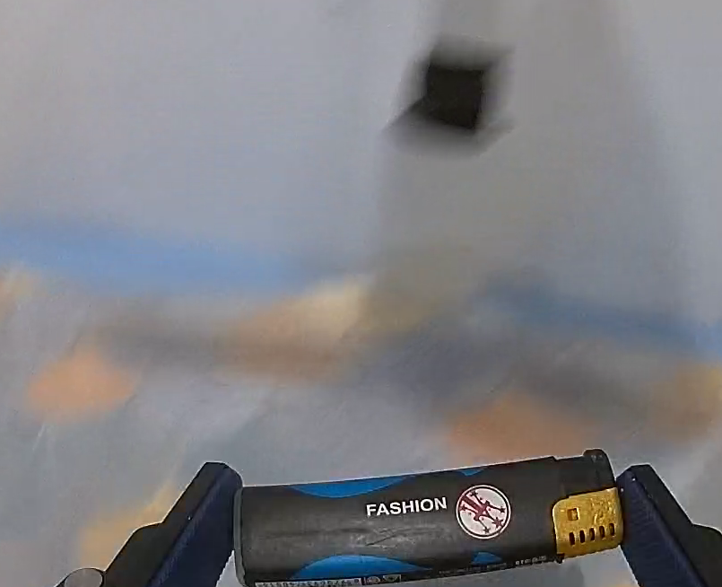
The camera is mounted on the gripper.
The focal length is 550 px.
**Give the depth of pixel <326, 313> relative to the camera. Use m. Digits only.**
0.259

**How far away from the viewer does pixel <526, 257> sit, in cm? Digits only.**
30.2

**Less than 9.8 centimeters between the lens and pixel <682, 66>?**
no

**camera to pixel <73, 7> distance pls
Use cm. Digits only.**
25.8

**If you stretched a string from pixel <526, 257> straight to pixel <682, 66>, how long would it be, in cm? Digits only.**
13.7

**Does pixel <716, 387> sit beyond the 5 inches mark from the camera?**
yes

